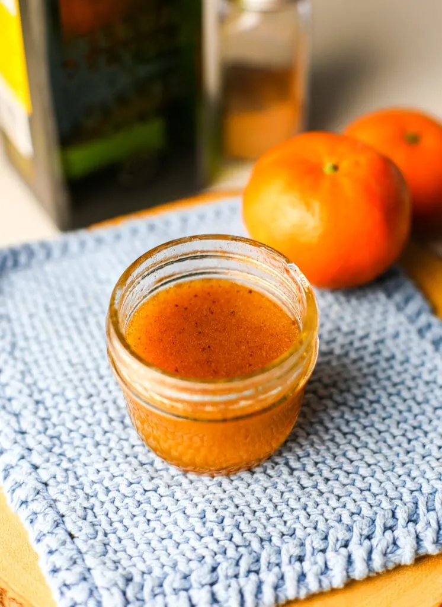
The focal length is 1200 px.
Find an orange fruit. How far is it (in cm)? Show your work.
Location: (329, 207)
Edges: (254, 169), (403, 246)
Span in the image = √((403 - 254)² + (246 - 169)²) = 168 px
True span ≈ 6.4 cm
Depth = focal length · true span / span in the image = 1200 · 6.4 / 168 = 45.7 cm
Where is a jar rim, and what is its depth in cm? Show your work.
Location: (231, 381)
Edges: (109, 308), (316, 321)
Span in the image = √((316 - 109)² + (321 - 308)²) = 207 px
True span ≈ 6.7 cm
Depth = focal length · true span / span in the image = 1200 · 6.7 / 207 = 38.8 cm
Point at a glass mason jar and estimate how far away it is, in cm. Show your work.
Location: (221, 403)
Edges: (214, 235), (214, 474)
Span in the image = 474 - 235 = 239 px
True span ≈ 7.8 cm
Depth = focal length · true span / span in the image = 1200 · 7.8 / 239 = 39.2 cm
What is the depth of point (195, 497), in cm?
40.5
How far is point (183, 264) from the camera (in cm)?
42.7
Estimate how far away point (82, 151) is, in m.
0.521
